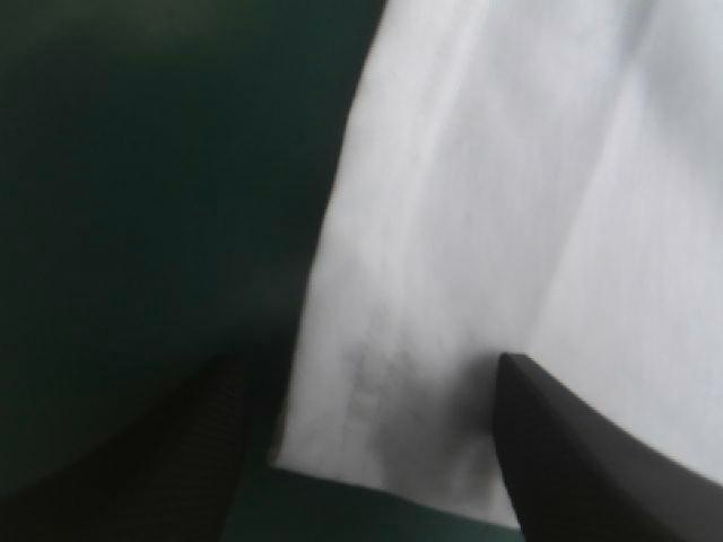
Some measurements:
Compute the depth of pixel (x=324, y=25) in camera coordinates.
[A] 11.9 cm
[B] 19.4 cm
A
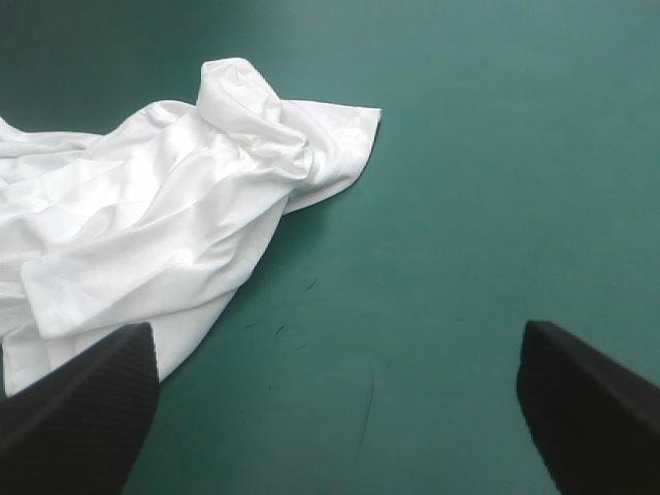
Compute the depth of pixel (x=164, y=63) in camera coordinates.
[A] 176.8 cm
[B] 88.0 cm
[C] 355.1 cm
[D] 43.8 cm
D
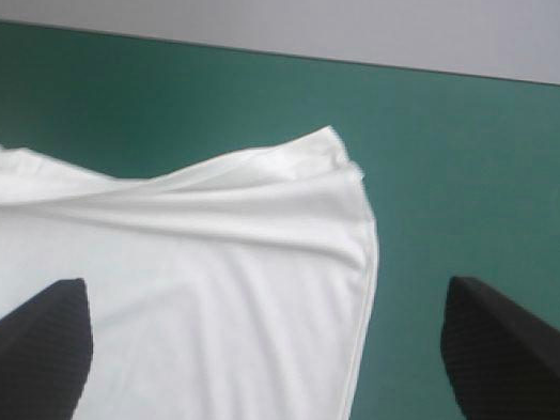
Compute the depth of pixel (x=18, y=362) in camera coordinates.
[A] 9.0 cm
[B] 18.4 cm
A
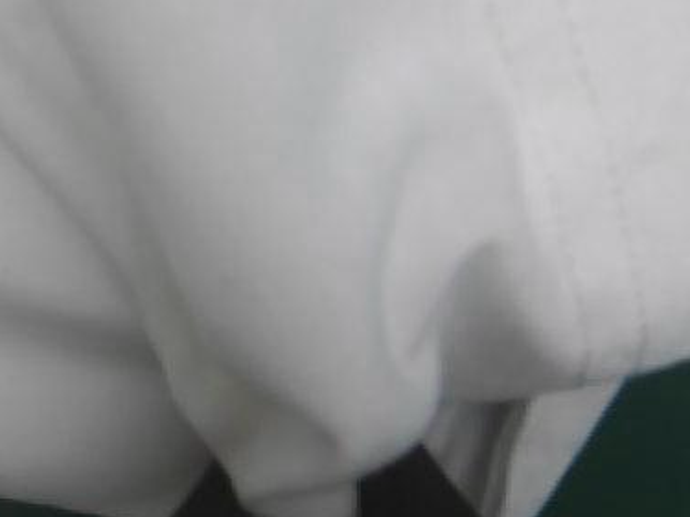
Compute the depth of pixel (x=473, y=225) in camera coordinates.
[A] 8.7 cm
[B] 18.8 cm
A
